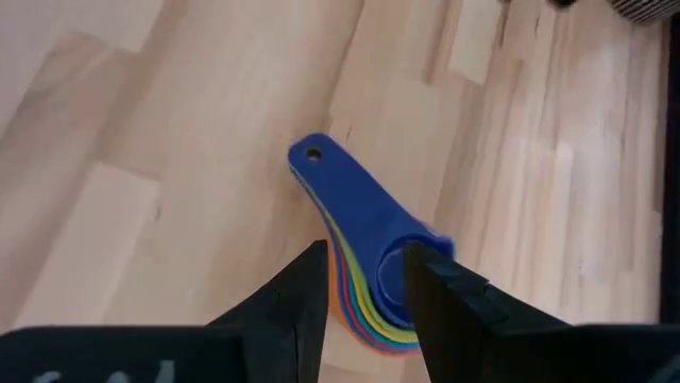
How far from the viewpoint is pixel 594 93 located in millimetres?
376

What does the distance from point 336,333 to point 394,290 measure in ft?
0.229

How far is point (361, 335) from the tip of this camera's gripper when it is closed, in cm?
10.7

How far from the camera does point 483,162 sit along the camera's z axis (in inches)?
12.27

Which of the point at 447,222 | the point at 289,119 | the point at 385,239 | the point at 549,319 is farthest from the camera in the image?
the point at 447,222

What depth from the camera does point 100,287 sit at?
206mm

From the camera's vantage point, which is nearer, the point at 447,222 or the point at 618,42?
the point at 447,222

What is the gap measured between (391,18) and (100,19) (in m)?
0.225

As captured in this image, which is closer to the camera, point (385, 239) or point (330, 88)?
point (385, 239)

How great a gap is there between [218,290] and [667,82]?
562 millimetres

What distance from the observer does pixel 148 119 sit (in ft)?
0.750

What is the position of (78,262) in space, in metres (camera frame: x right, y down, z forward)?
(-0.155, 0.041, 0.204)

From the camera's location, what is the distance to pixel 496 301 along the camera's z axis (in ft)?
0.222

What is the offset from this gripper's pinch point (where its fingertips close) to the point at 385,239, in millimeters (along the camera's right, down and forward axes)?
(17, 7, 81)

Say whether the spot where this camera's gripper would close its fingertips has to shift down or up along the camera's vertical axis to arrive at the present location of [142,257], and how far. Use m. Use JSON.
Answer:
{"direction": "down", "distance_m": 0.022}

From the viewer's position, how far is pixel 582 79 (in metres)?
0.373

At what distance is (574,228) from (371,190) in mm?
257

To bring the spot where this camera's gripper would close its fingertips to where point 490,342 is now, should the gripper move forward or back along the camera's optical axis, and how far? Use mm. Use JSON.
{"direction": "back", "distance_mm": 50}

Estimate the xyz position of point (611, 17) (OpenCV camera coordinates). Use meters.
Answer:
(0.330, -0.210, 0.407)

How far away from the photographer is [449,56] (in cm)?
31.9

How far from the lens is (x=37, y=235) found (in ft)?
0.656

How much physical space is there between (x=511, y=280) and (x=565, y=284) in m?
0.065

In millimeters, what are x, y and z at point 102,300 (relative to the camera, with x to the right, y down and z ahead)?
(-141, 64, 205)

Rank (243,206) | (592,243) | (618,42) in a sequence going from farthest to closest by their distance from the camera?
(618,42), (592,243), (243,206)

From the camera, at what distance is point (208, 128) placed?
0.240 metres

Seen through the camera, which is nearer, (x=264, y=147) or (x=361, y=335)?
(x=361, y=335)

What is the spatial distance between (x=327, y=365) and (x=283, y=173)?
0.457 feet
